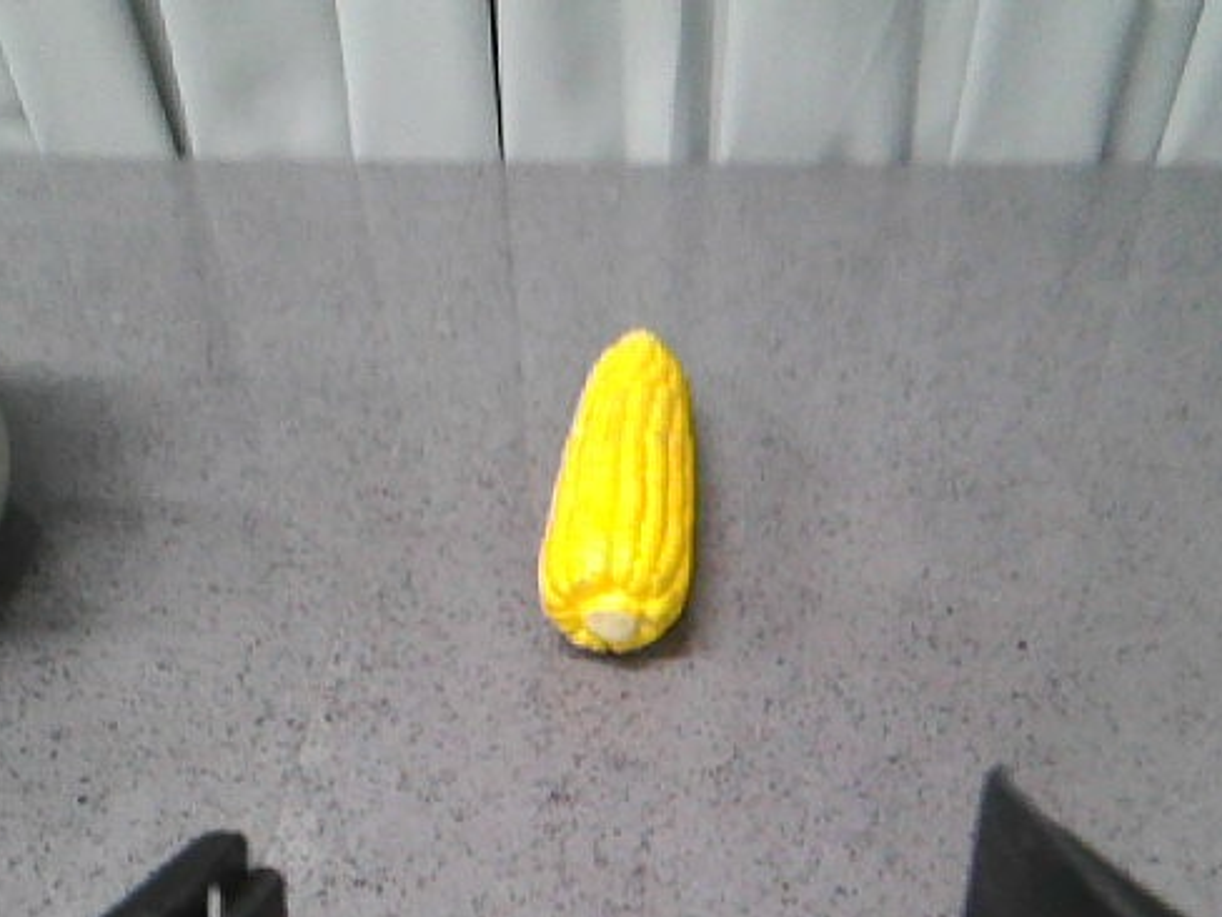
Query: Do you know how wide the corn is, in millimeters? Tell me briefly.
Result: The real width of the corn is roughly 51 mm.
